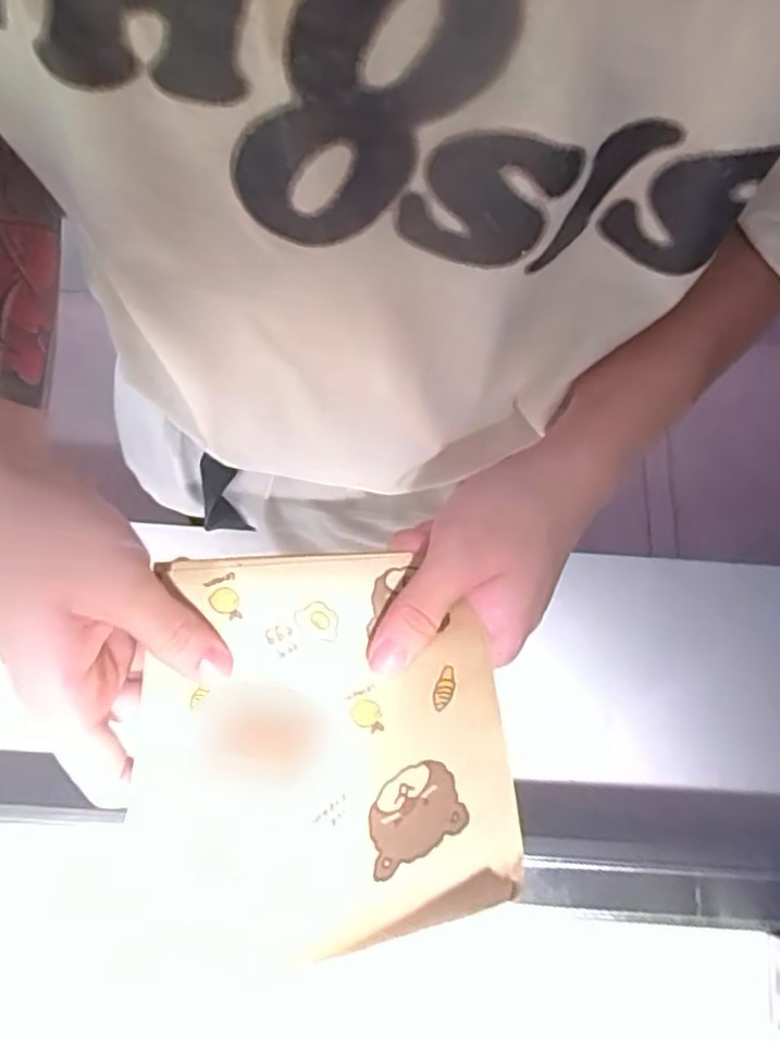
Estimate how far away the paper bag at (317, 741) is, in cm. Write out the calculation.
Endpoints: (322, 556), (322, 960)
Actual size ~ 15.1 cm
Apparent size = 960 - 556 = 404 px
Focal length ~ 700 px
Distance = focal length * actual size / apparent size = 700 * 15.1 / 404 = 26.2 cm
